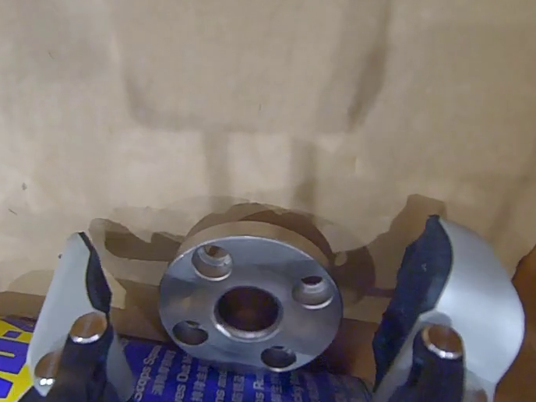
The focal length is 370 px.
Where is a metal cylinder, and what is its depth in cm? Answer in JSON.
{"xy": [248, 293], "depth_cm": 11.6}
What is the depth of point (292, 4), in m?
0.09
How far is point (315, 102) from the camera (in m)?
0.10
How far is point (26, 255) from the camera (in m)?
0.14
